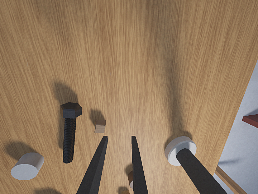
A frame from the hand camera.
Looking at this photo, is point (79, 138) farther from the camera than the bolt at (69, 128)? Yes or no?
yes
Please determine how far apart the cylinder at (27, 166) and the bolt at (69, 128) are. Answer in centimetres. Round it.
They're about 11 centimetres apart.
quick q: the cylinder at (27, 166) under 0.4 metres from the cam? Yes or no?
yes
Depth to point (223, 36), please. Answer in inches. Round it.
9 inches.
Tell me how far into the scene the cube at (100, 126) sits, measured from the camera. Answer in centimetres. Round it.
Depth: 22 centimetres.
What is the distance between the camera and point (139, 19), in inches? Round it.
Point (139, 19) sits about 7 inches away.
